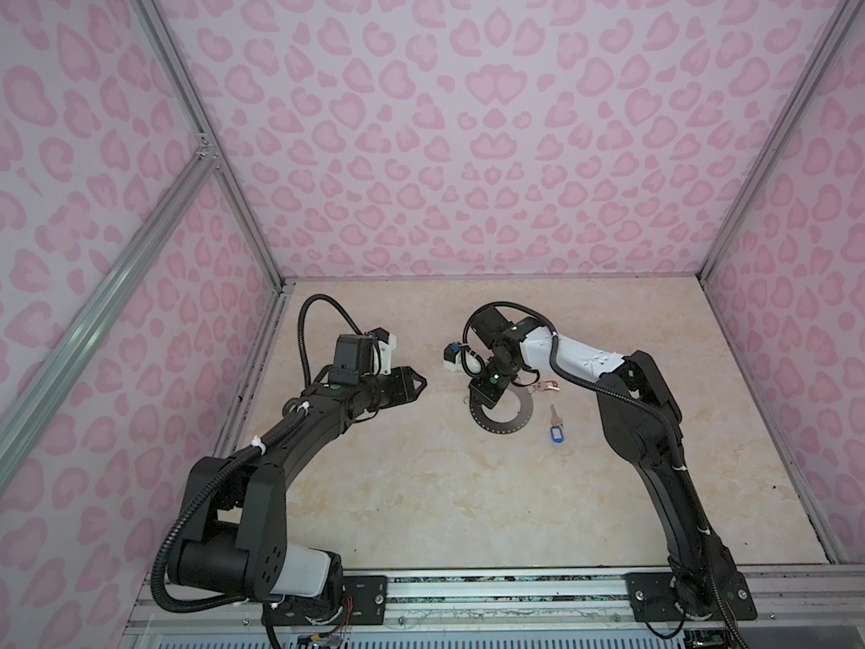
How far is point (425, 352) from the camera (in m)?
1.081
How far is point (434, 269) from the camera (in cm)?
124.3
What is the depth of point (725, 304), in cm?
118.6
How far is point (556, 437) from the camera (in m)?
0.922
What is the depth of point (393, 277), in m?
1.249
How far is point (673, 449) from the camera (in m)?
0.614
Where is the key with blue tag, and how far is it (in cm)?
(557, 435), 92.6 cm
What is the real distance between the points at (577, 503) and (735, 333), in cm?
64.0
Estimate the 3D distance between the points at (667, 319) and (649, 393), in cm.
57.1
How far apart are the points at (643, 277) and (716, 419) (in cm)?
42.8
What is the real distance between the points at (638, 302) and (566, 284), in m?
0.192
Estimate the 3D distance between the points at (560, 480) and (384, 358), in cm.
42.0
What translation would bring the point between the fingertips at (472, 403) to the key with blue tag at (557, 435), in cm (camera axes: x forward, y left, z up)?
-5.1, -17.5, -5.7
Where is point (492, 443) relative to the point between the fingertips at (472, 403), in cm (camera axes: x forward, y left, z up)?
-4.6, -4.1, -7.3
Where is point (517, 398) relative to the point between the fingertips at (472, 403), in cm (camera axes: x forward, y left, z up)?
2.0, -10.0, 0.8
